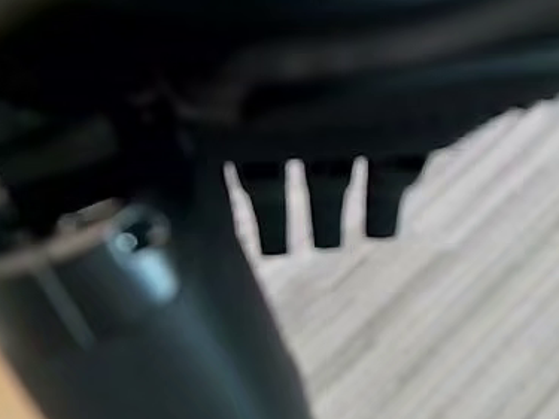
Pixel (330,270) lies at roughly 29.5 in from the camera.
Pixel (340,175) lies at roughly 4.1 in from the camera.
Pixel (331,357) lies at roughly 25.9 in from the camera.
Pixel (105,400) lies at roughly 2.4 in from the camera.
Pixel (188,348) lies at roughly 2.4 in from the camera.
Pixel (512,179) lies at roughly 28.5 in from the camera.
